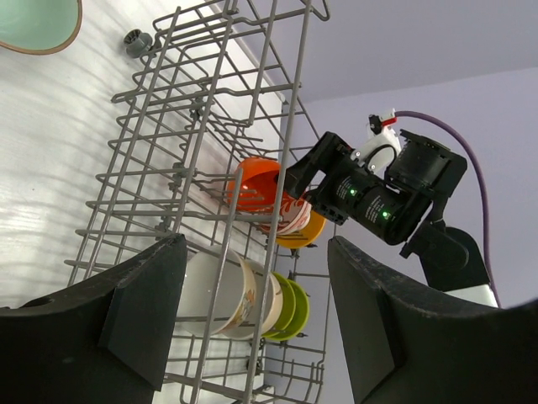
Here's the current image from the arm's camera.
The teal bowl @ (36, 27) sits 28.9 cm from the gripper's fingertips.
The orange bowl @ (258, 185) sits 38.0 cm from the gripper's fingertips.
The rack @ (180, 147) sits 34.1 cm from the gripper's fingertips.
